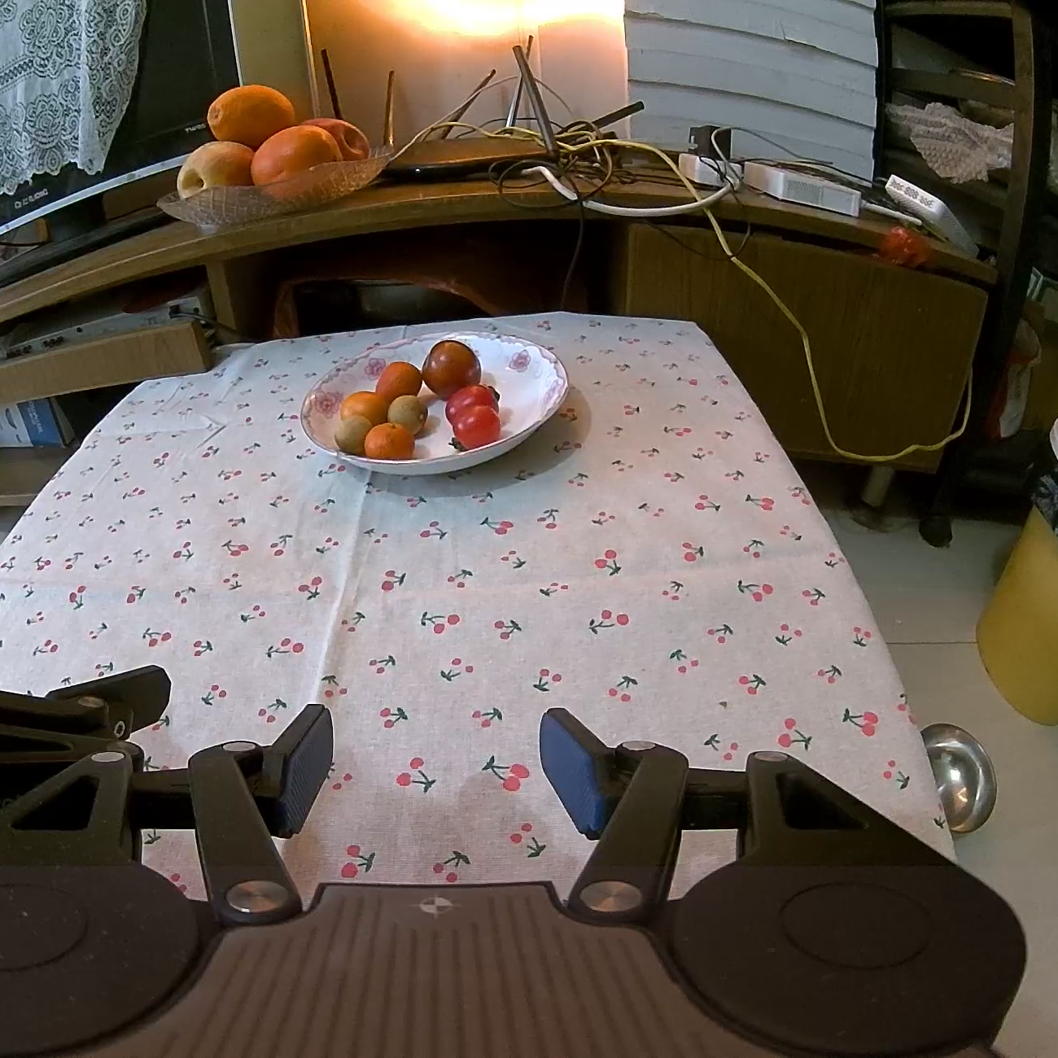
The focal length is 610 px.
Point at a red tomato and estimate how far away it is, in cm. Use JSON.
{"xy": [473, 395], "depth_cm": 38.3}
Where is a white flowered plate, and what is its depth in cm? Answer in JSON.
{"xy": [526, 376], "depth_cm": 42.2}
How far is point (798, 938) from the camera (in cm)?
4.4
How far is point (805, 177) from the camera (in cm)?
47.6
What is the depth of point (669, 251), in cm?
48.0
